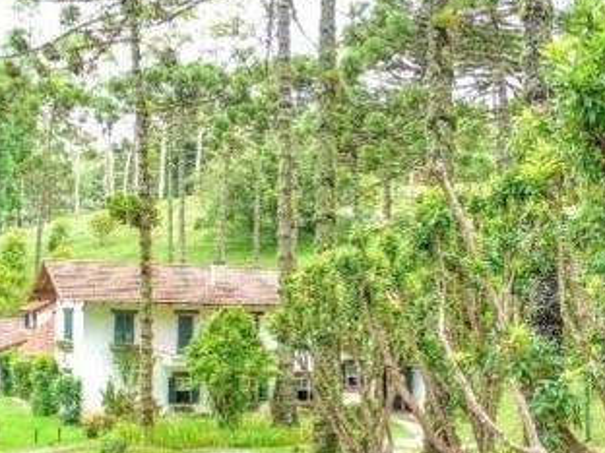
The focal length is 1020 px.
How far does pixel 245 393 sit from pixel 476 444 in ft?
38.7

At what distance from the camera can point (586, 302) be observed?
22.3 ft

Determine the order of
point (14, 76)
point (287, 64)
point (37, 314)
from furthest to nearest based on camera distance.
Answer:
1. point (37, 314)
2. point (14, 76)
3. point (287, 64)

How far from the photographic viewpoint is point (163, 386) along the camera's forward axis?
30.8 metres

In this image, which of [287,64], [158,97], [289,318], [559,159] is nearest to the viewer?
[559,159]

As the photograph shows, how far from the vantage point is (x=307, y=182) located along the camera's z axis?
4163 centimetres

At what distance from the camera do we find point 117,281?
3125cm

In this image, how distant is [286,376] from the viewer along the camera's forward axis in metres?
19.1

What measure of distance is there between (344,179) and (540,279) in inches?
985

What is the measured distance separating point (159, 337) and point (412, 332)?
20921 mm

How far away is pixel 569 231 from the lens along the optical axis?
6.02 metres

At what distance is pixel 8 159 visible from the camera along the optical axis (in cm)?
5513

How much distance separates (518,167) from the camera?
7626 mm

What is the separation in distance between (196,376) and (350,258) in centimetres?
1212

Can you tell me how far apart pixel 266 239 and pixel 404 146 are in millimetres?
31205

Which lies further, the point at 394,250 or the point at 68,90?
the point at 68,90

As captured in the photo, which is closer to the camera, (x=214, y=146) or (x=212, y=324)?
(x=212, y=324)

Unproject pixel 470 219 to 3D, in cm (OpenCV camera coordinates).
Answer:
(153, -6, 928)

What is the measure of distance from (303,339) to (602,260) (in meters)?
8.42

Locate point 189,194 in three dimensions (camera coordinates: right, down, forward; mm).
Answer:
(-7923, -2229, 72246)

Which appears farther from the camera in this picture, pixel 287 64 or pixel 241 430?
pixel 241 430

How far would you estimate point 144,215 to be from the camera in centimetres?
2102

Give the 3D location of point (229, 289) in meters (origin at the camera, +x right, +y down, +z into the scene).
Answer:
(-2.23, 1.95, 31.67)
